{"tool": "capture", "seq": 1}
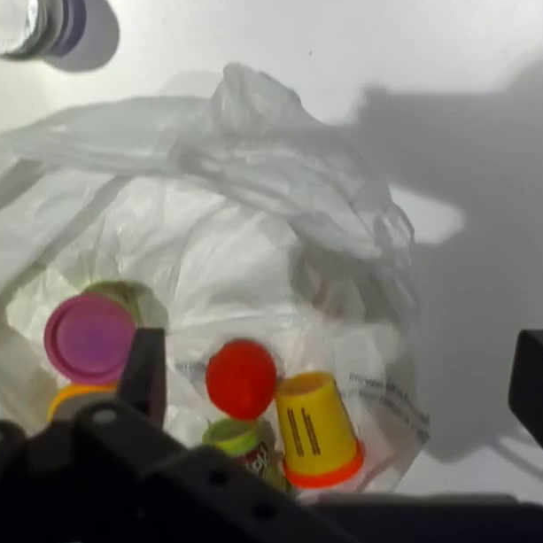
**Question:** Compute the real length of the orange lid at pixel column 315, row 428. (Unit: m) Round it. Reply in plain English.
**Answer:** around 0.07 m

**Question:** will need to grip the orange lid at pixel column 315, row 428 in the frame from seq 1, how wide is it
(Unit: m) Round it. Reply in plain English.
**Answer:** Best guess: 0.04 m.

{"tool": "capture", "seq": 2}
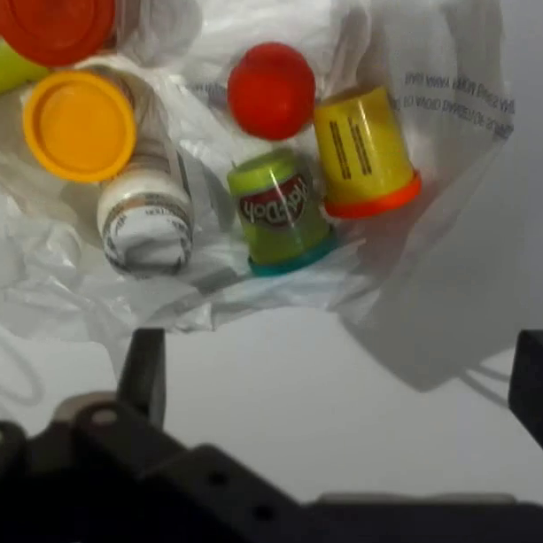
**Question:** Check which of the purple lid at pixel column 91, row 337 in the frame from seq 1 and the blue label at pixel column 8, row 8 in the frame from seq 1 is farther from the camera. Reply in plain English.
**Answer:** That's the purple lid.

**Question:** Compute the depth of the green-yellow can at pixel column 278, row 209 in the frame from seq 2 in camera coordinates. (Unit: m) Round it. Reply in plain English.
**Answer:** The camera is 0.33 m from the green-yellow can at pixel column 278, row 209 in the frame from seq 2.

